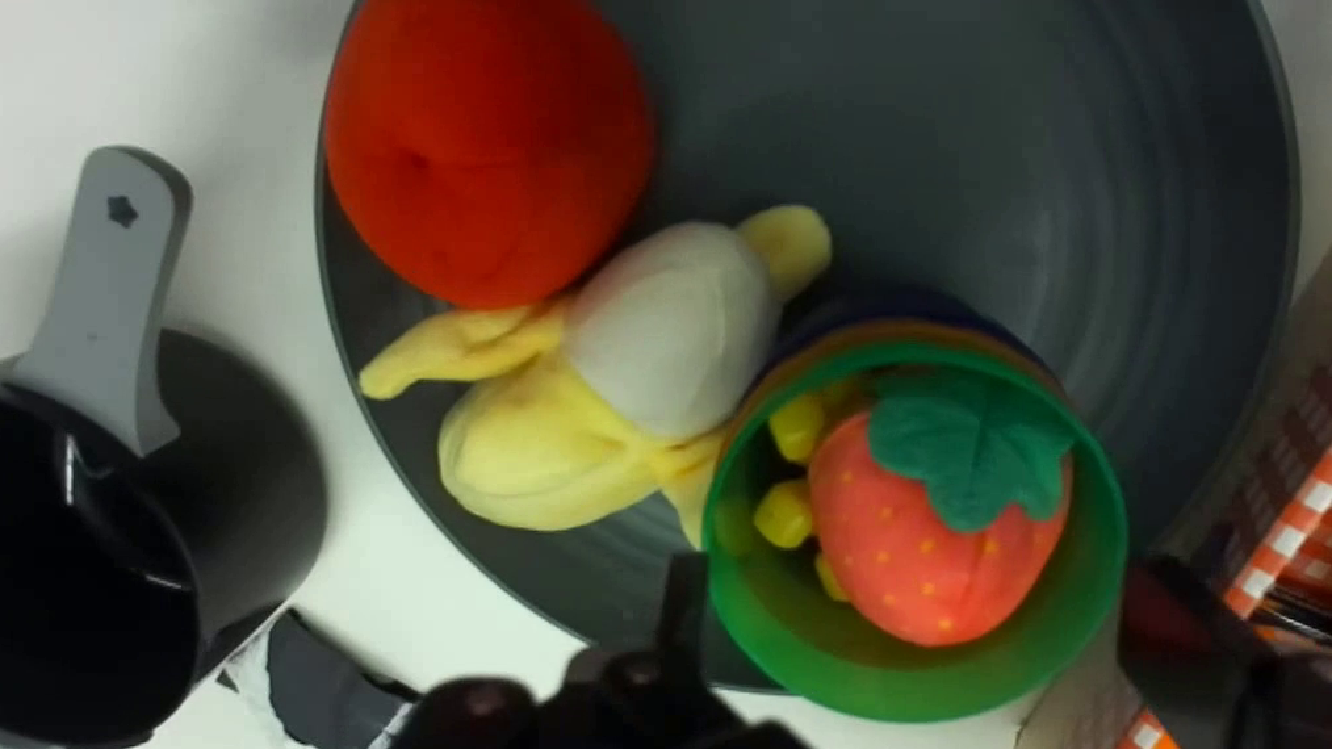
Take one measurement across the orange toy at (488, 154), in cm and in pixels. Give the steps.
Real size ≈ 7.6 cm
Edge pixels: (326, 154), (653, 154)
Size in pixels = 653 − 326 = 327 px
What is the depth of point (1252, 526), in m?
0.204
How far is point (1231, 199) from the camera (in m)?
0.239
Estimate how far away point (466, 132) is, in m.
0.201
